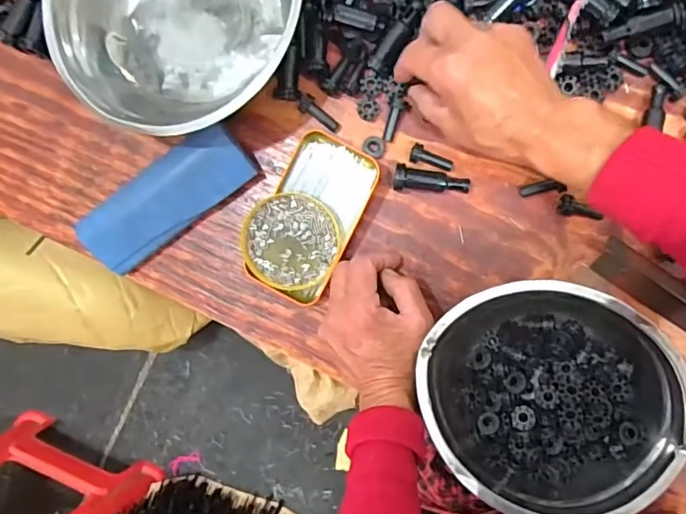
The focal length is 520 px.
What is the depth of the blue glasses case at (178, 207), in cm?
46.5
